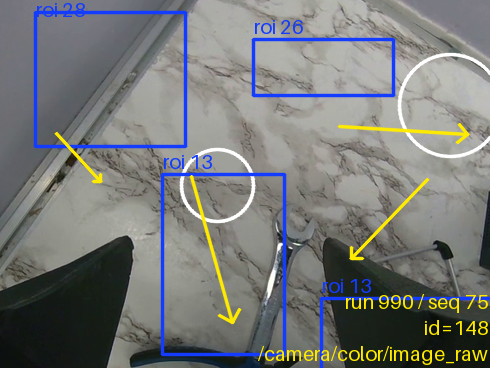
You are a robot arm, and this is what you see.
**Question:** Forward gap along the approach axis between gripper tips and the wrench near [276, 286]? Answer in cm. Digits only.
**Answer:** 6.9

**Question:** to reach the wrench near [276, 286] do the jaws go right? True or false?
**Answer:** true

